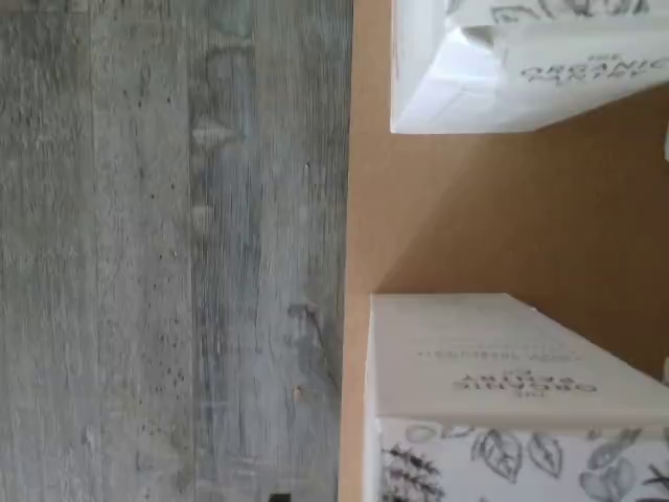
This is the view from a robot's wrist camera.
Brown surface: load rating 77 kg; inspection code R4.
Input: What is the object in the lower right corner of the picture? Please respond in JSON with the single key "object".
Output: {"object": "white box with leaf drawings"}
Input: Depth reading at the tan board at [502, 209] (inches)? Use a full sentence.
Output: The tan board at [502, 209] sits 11.6 inches from the camera.
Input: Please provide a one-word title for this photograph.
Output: Packaging
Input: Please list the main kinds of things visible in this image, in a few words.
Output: White printed boxes, brown board, grey wood-grain surface
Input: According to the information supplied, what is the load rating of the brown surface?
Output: 77 kg
